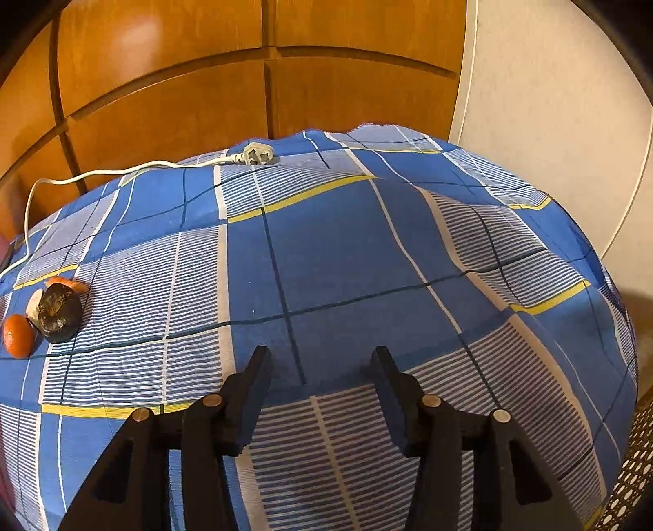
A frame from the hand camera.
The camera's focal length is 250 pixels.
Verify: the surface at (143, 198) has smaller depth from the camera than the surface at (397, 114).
yes

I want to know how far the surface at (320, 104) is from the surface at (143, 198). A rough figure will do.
31 cm

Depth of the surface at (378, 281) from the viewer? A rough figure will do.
16 cm

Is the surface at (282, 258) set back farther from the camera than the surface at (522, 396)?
yes

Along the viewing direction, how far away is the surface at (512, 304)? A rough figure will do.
14 cm

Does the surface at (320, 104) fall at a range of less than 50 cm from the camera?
yes

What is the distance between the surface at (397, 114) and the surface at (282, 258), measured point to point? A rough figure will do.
42 cm

